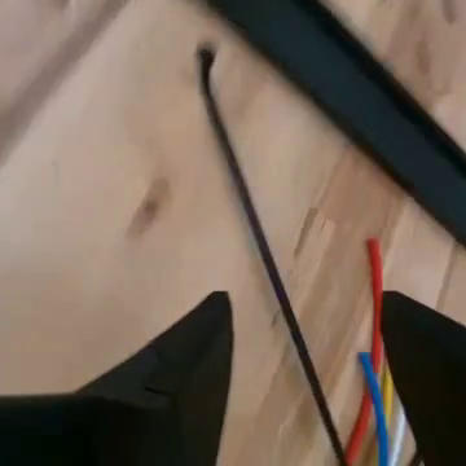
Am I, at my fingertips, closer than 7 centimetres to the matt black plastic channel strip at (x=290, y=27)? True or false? False.
